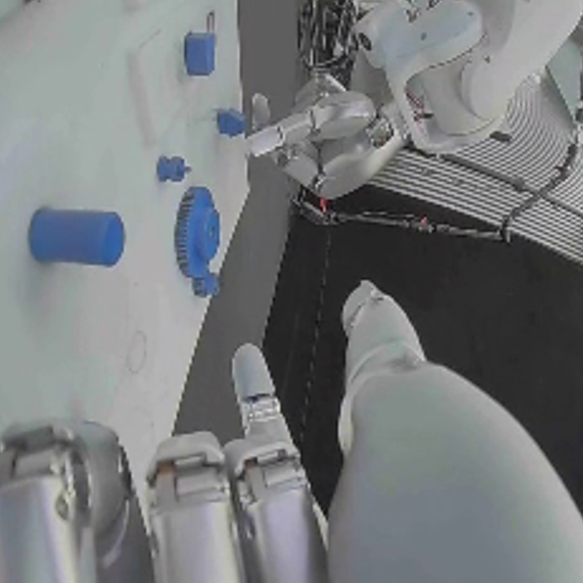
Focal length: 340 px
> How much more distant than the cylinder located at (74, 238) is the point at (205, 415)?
By about 10.5 inches.
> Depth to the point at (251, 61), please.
14.7 inches or so.
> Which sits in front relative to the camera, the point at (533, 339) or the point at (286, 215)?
The point at (286, 215) is in front.
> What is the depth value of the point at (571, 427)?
Close to 32.8 inches.
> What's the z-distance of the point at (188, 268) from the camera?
11.0 inches from the camera.
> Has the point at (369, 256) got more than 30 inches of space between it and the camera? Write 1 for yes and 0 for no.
1
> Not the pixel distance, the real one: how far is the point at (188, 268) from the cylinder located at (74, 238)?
Roughly 6.5 inches in a straight line.
